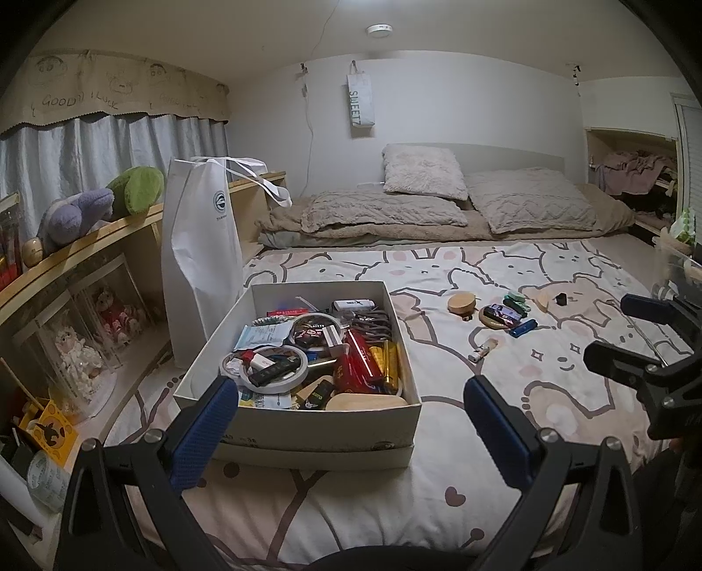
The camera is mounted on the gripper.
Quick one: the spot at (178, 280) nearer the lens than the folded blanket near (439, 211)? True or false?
true

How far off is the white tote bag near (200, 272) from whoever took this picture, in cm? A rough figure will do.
approx. 40 centimetres

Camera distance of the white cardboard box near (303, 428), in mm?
approx. 240 millimetres

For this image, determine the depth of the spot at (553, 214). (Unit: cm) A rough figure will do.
approx. 91 centimetres

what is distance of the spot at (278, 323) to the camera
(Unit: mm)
approx. 430 millimetres

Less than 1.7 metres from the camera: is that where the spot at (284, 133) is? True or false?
true

